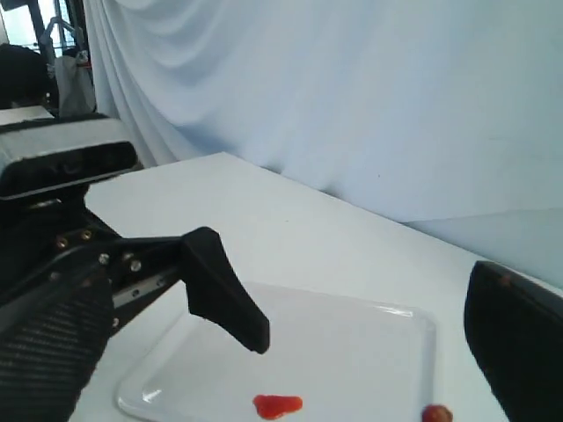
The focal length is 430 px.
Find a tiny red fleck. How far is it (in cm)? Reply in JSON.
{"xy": [273, 408], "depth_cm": 35.8}
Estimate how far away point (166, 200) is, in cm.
84.5
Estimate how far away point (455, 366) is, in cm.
38.8
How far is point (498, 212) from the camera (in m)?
0.524
